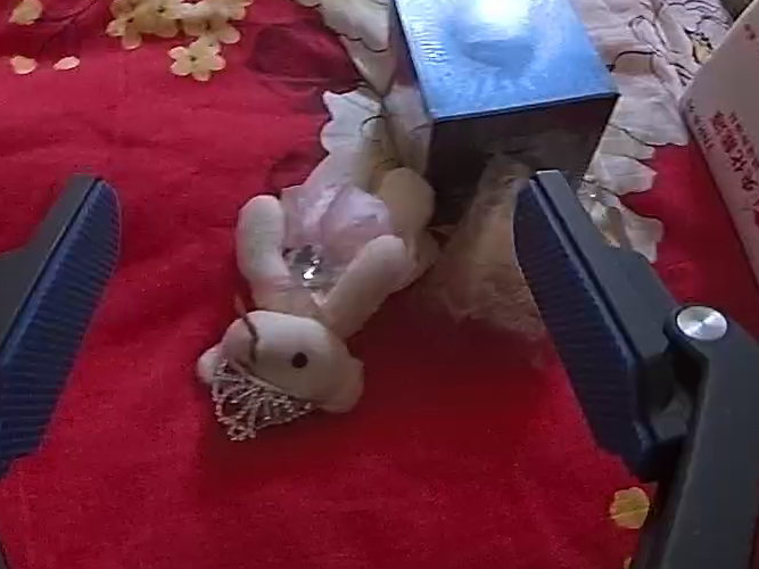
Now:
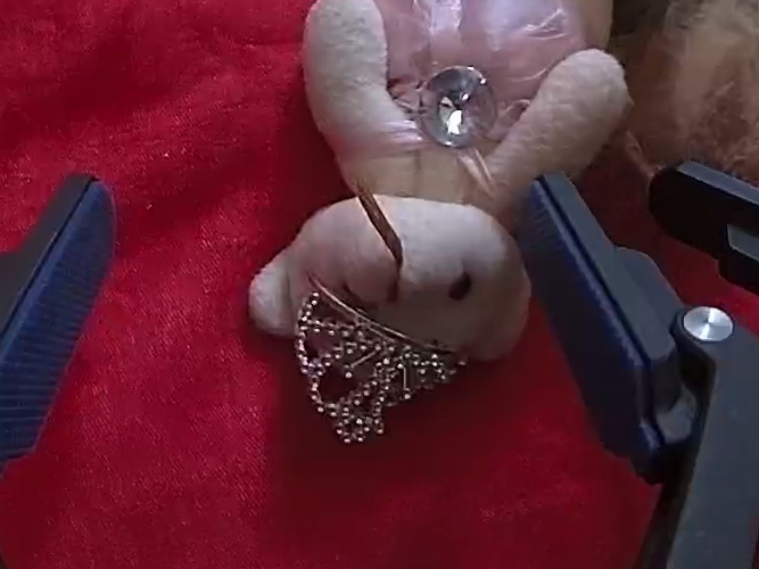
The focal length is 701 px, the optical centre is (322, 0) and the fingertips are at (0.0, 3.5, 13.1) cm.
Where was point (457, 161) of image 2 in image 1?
[309, 295]
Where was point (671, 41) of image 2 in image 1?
[472, 227]
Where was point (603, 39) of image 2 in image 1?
[416, 226]
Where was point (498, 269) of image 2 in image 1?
[328, 356]
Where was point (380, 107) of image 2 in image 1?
[274, 264]
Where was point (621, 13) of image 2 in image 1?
[440, 208]
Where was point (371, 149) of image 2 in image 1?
[267, 287]
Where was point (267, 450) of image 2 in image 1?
[197, 446]
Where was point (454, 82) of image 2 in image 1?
[311, 252]
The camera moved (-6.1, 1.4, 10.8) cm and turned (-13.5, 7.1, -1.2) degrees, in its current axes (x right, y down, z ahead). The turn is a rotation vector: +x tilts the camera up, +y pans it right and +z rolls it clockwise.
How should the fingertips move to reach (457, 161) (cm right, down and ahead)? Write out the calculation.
Match in image 1: (309, 295)
Lens distortion: large, but it has little effect on this depth
With the camera's turn undone = (309, 295) rotated by (13.5, -7.1, 1.2) degrees = (221, 116)
Parallax in x = 221 - 457 = -236 px
Pixels from centre = 221 - 322 = -101 px
Depth = (focal length · move right - pixels from centre · move ahead) / parallax = (701 · (-6.1) - (-101) · 10.8) / (-236) = (-4276.1 - (-1090.8)) / (-236) = -3185.3 / (-236) = 13.5 cm
Right of the camera = (x - centre x) · depth / focal length = (457 - 322) · 13.5 / 701 = 2.6 cm
Down from the camera = (y - centre y) · depth / focal length = (161 - 0) · 13.5 / 701 = 3.1 cm
Offset = (right, down, depth) - fingertips = (2.6, 3.1, 13.5) - (0.0, 3.5, 13.1) = (2.6, -0.4, 0.4) cm
Is that point where the fingertips would close? maybe
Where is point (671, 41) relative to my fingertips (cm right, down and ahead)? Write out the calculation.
Match in image 1: (472, 227)
Lens distortion: too large to triangulate
Depth by eye ≈ 15.0 cm
Right of the camera ≈ 8.2 cm
Down from the camera ≈ 1.0 cm
Offset = (right, down, depth) - fingertips = (8.2, 1.0, 15.0) - (0.0, 3.5, 13.1) = (8.2, -2.5, 1.9) cm
Is that point where the fingertips would close? no
